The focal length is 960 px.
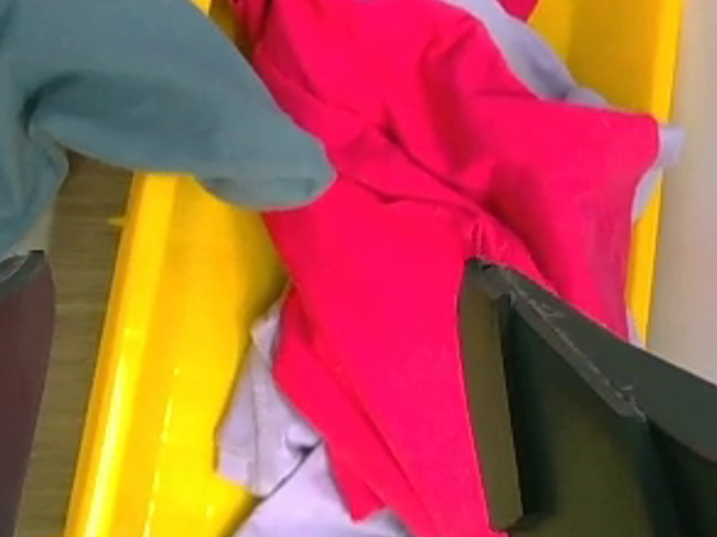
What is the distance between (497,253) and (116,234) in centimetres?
15.0

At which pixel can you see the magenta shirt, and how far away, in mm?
(445, 150), 370 mm

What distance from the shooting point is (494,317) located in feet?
0.45

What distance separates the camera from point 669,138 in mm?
402

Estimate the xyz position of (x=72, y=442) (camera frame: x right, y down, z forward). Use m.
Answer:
(-0.112, 0.068, 0.376)

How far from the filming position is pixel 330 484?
0.42 meters

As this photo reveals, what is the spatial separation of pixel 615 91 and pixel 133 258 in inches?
10.46

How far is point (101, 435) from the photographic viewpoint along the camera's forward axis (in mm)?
321

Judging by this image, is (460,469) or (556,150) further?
(460,469)

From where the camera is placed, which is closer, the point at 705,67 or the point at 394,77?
the point at 394,77

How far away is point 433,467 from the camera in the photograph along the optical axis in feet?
1.26

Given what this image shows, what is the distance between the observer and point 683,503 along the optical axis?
77mm

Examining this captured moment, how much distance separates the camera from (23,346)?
0.13m

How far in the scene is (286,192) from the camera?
12.80 inches

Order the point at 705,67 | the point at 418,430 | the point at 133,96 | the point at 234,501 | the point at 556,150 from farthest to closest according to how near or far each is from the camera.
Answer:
the point at 705,67 > the point at 234,501 > the point at 418,430 > the point at 556,150 > the point at 133,96

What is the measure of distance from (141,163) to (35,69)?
4.9cm

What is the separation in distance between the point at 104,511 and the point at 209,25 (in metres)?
0.17

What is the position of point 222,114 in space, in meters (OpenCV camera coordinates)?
(-0.045, -0.050, 0.309)
